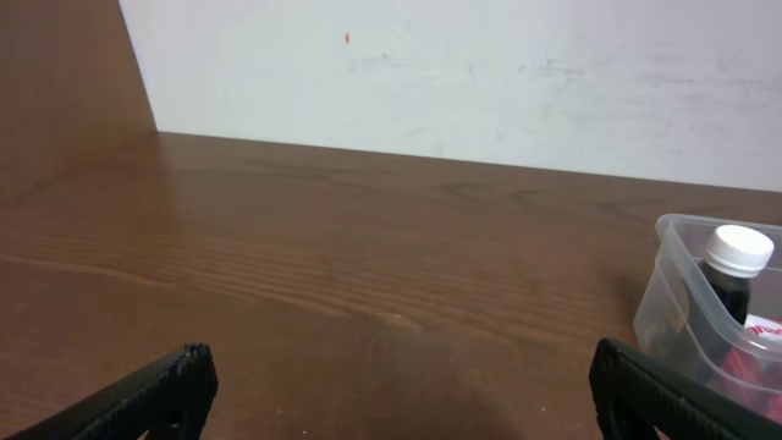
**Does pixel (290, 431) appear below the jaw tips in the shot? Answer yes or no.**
yes

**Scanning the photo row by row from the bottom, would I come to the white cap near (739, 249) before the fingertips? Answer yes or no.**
no

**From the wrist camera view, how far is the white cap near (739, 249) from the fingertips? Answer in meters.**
0.256 meters

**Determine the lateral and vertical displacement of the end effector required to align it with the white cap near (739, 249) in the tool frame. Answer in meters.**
right by 0.211 meters, down by 0.049 meters

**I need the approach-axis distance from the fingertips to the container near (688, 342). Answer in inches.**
4.5 inches

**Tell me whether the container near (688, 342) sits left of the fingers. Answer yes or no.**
no

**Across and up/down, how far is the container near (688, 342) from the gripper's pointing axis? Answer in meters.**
right by 0.181 meters, down by 0.101 meters

